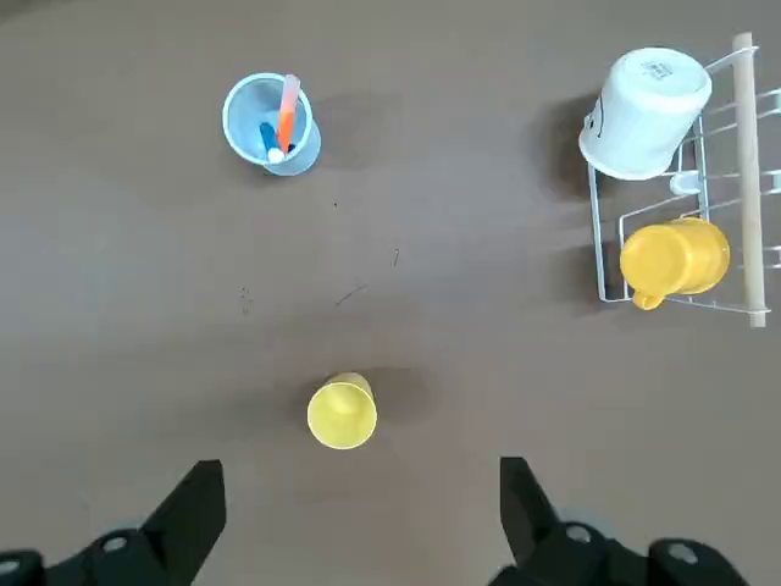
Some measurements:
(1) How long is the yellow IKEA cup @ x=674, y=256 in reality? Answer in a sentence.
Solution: That's around 99 millimetres.
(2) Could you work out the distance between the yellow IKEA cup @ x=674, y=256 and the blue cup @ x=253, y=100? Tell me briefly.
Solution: About 440 millimetres, straight-line.
